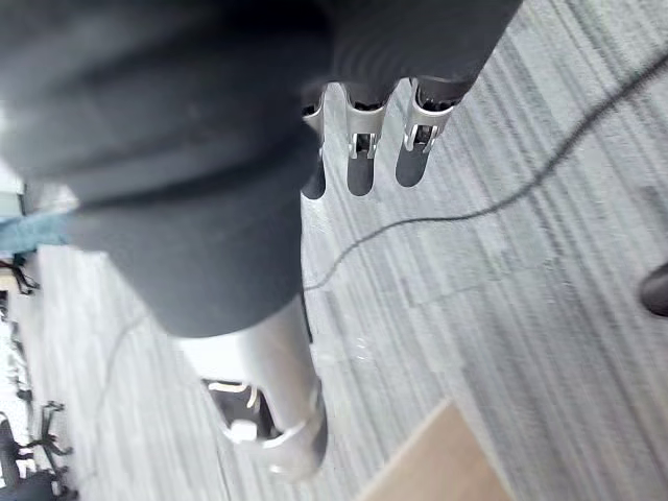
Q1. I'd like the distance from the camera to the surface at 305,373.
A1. 7.5 centimetres.

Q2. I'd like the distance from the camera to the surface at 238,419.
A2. 7.5 centimetres.

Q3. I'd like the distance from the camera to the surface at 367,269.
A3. 74.2 centimetres.

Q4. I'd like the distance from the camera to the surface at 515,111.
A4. 55.1 centimetres.

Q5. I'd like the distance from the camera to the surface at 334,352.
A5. 81.3 centimetres.

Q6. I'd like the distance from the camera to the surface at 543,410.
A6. 53.8 centimetres.

